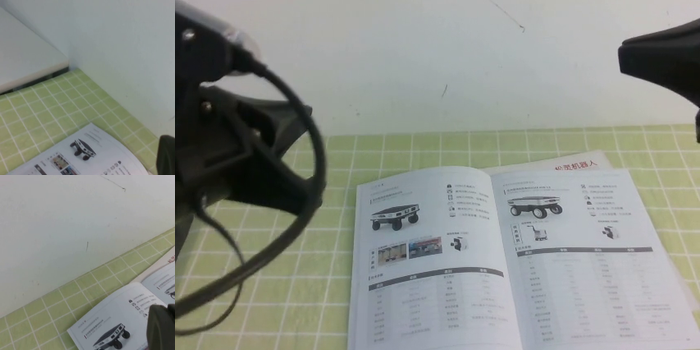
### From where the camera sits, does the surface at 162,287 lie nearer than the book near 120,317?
no

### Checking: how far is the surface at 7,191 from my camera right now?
13.8 in

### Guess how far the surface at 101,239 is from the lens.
21.4 in

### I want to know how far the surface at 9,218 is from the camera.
14.9 in

